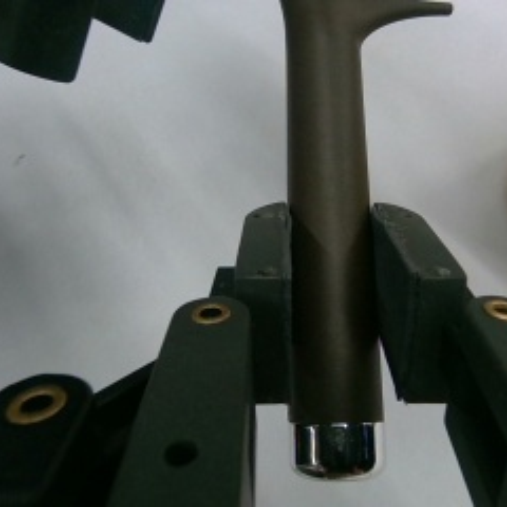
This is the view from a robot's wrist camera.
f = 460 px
Q: Quick question, how long is the shiny metal cap at x=339, y=455? Use a full sentence.
A: Tip to tip, the shiny metal cap at x=339, y=455 measures about 16 millimetres.
